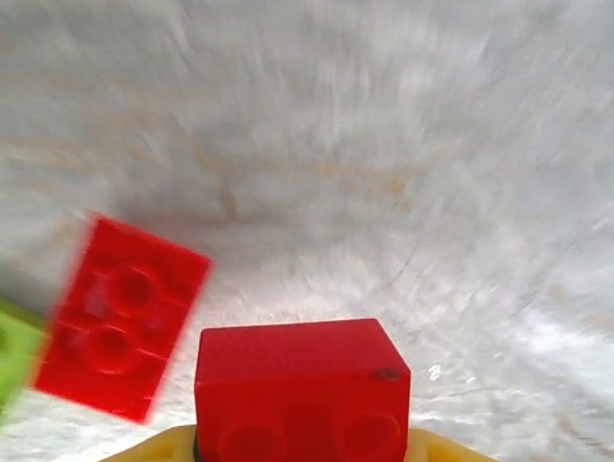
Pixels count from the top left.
Prompt: How far off is the spot at <586, 401> from whoever took this picture, in centimetres? Answer in a sentence.
Response: Its depth is about 18.4 centimetres.

Prompt: Depth estimate for the spot at <591, 196>, please. [centimetres] Tell me briefly.
Response: Estimated at 17.7 centimetres.

Prompt: How far is it from the spot at <558, 86> over to the spot at <586, 401>, in centimetres? Tell me briefly.
Response: About 10.8 centimetres apart.

Prompt: Along the viewing direction, how far away is the spot at <111, 438>, in centimetres? Answer in a sentence.
Response: The depth is 15.4 centimetres.

Prompt: What's the z-distance of the spot at <436, 7> from the camera, in centimetres? Answer in a sentence.
Response: It's about 16.3 centimetres away.

